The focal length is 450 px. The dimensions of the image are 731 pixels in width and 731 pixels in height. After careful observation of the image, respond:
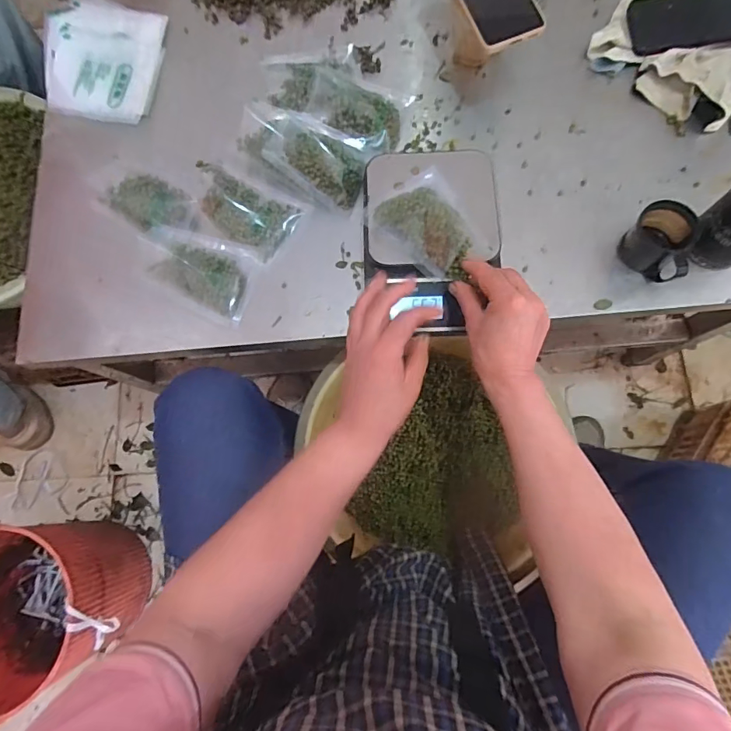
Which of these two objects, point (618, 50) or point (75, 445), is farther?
point (75, 445)

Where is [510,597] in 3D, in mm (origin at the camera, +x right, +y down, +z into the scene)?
(157, 251, 488)

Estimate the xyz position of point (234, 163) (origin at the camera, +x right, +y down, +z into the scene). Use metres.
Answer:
(-0.167, -0.258, 0.577)

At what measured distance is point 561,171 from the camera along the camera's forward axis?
0.579 metres

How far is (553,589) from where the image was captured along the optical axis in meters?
0.342

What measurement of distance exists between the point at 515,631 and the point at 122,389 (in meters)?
0.922

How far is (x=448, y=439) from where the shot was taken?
0.687 m

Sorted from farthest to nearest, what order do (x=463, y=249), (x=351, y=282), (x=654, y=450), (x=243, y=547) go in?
(x=654, y=450), (x=351, y=282), (x=463, y=249), (x=243, y=547)

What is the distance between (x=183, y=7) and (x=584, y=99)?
597mm

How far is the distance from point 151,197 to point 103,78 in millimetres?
228

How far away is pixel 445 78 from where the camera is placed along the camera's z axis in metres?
0.629

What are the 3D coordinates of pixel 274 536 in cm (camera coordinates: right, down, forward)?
(-7.3, 13.8, 36.5)

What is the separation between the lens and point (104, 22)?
663 millimetres

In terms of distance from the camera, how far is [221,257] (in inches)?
21.76

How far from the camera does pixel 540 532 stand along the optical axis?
0.359 meters

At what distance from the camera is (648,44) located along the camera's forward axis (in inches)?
23.79

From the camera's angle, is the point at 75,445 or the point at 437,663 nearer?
the point at 437,663

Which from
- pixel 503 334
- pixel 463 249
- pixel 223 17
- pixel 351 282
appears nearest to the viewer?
pixel 503 334

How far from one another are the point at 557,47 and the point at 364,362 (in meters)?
0.551

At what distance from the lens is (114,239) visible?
0.552 m

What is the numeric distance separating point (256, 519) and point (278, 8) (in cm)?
71.9

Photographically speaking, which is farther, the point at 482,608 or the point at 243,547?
the point at 482,608

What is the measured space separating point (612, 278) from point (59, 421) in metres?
1.114
